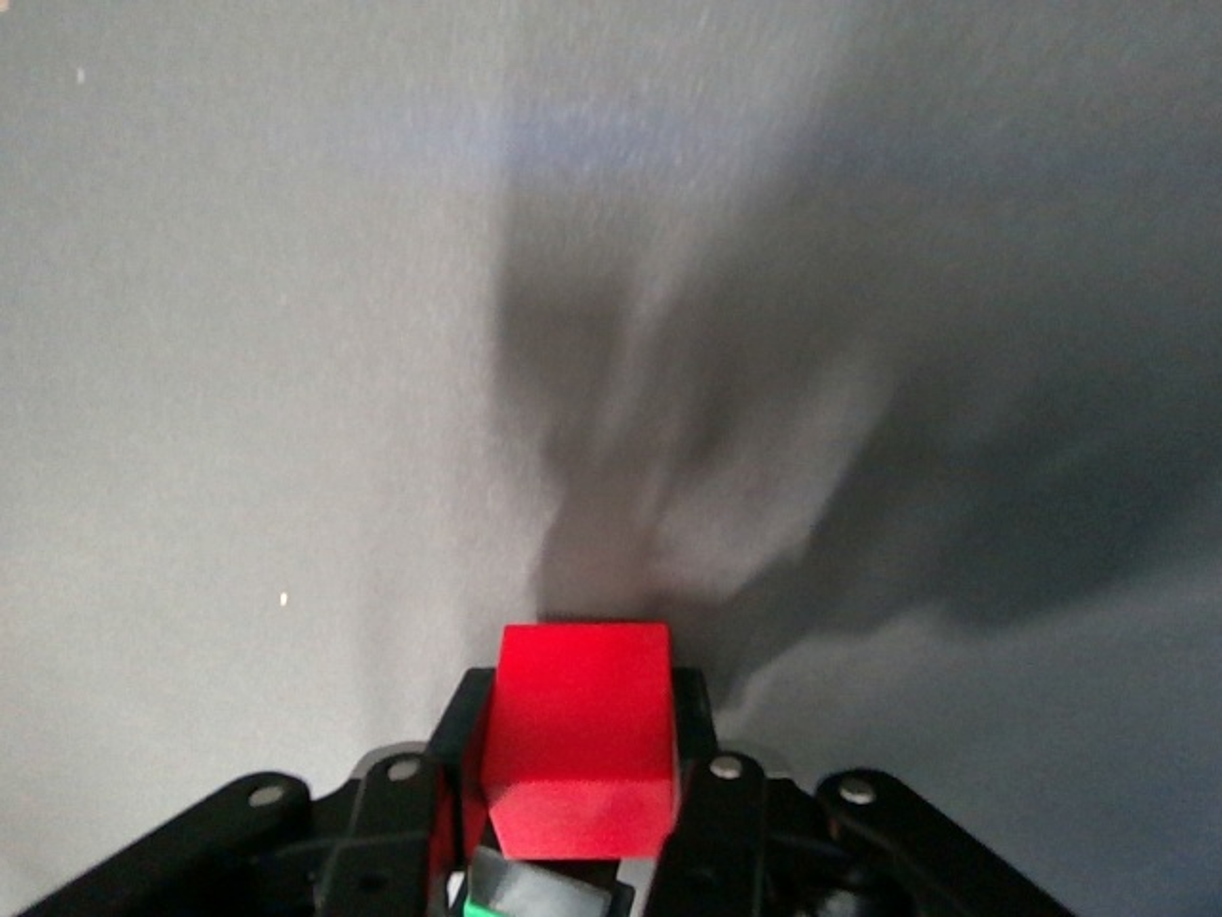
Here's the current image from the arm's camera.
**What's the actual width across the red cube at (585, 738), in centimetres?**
3.5 centimeters

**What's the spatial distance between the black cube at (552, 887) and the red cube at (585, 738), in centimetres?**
4.2 centimeters

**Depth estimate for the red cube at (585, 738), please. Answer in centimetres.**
13.4 centimeters

